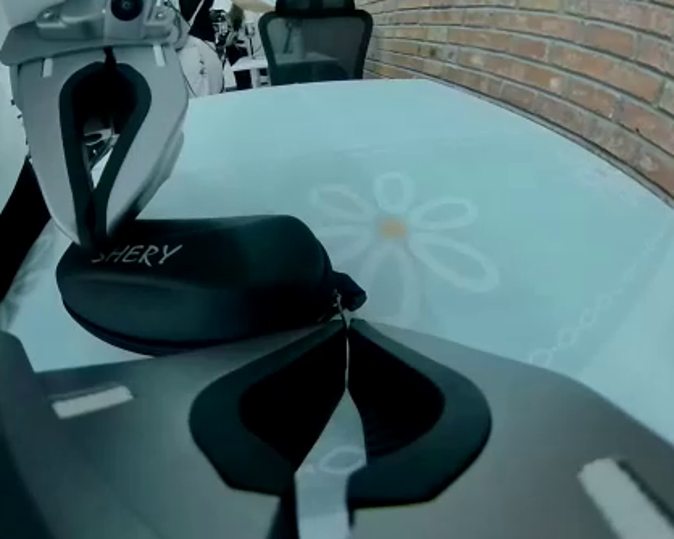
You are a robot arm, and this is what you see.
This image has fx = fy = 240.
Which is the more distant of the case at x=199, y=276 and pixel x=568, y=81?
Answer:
pixel x=568, y=81
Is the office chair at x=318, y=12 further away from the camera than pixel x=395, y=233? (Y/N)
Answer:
Y
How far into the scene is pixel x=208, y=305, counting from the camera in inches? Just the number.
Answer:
3.9
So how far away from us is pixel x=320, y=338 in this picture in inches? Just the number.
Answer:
4.0
